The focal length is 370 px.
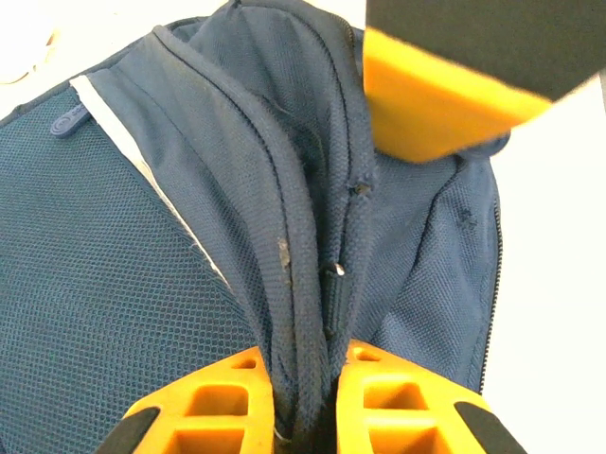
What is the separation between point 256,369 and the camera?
7.7 centimetres

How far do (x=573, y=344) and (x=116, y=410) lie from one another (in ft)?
0.733

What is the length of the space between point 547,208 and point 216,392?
9.48 inches

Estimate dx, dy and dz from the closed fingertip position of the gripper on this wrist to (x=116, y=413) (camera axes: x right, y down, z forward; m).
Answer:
(-0.069, 0.034, 0.042)

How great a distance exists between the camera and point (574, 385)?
0.189m

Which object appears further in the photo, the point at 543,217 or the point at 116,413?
the point at 543,217

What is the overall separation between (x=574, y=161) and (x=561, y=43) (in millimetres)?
249

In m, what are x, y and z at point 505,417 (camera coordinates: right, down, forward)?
(0.105, 0.097, 0.187)

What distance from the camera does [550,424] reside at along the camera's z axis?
0.183 m

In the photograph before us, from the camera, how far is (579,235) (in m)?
0.223

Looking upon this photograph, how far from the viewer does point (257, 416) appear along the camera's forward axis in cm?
6.1

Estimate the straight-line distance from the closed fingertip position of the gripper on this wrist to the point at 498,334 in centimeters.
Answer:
15.8

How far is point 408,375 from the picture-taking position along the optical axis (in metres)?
0.072

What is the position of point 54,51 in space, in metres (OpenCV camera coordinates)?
(-0.260, -0.186, 0.389)

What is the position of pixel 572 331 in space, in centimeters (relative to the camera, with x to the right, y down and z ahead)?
(14.9, 5.7, 20.1)

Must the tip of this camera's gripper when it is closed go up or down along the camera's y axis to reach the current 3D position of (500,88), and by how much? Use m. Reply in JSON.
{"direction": "up", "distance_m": 0.054}

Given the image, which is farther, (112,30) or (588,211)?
(112,30)

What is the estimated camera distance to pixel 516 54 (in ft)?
0.162

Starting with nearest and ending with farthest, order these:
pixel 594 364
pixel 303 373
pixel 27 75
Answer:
pixel 303 373
pixel 594 364
pixel 27 75

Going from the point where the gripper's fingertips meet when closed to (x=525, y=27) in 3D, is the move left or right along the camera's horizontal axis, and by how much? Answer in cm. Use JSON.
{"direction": "right", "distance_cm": 2.7}

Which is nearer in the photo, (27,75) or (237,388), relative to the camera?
(237,388)

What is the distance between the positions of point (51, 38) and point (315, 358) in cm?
49.0

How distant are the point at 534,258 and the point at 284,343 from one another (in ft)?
0.685

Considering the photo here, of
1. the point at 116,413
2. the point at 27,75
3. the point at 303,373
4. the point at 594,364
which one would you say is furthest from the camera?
the point at 27,75

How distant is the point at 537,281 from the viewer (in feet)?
0.704

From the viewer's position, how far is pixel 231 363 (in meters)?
0.079
